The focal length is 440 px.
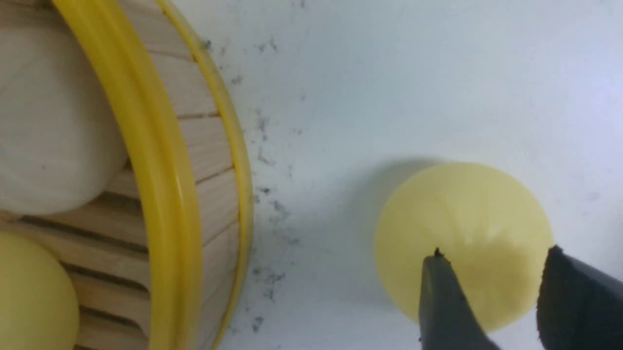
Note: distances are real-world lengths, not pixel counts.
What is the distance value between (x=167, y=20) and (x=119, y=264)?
0.082m

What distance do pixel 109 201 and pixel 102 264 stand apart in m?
0.023

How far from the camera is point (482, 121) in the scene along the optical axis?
0.154m

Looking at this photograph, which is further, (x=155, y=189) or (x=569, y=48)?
(x=569, y=48)

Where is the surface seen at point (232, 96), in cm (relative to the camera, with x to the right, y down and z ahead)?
(-3.2, -3.2, 16.3)

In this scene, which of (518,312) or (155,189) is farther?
(518,312)

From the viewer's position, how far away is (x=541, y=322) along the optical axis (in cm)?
10.8

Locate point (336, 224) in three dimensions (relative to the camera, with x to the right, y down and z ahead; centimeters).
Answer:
(0.6, 1.6, 16.7)

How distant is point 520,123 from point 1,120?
0.153m

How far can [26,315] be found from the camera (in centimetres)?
12.7

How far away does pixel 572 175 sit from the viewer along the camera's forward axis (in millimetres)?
154

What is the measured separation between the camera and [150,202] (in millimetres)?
103

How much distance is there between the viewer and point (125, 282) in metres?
0.155

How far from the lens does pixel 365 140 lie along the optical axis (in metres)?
0.160

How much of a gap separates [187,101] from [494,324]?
11.0 cm

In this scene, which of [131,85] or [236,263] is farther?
[236,263]

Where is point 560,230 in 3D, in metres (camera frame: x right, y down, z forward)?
(0.085, 0.017, 0.158)

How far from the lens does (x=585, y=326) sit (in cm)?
8.7

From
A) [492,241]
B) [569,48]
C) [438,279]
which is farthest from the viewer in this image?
[569,48]

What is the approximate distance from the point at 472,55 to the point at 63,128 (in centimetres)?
12.6

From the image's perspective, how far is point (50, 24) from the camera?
0.376ft

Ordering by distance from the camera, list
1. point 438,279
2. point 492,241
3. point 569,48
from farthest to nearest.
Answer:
point 569,48 → point 492,241 → point 438,279

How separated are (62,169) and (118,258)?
0.048 m
